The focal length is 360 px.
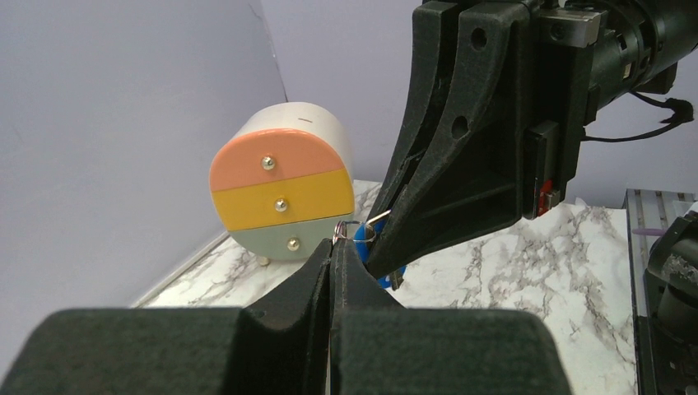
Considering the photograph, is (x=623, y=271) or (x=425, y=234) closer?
(x=425, y=234)

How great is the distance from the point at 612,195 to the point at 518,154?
2.141ft

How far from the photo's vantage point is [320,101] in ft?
2.870

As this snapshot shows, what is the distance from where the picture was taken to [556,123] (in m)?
0.146

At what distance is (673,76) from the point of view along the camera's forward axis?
19.9cm

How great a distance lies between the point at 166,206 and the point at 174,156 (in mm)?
99

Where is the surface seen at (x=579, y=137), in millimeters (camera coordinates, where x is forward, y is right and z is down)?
(150, 97, -27)

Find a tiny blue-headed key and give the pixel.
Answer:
(363,242)

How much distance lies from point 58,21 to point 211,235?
44.7 centimetres

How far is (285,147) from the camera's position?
1.741 ft

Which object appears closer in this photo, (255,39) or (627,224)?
(627,224)

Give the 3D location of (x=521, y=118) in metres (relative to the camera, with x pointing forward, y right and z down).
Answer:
(0.142, 0.068, -0.034)

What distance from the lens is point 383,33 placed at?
705 millimetres

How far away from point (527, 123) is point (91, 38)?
0.664m

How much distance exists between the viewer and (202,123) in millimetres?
731

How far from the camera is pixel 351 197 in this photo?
1.878 ft

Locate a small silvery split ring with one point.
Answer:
(347, 227)

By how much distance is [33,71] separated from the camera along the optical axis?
1.631 feet

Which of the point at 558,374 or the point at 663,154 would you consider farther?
the point at 663,154
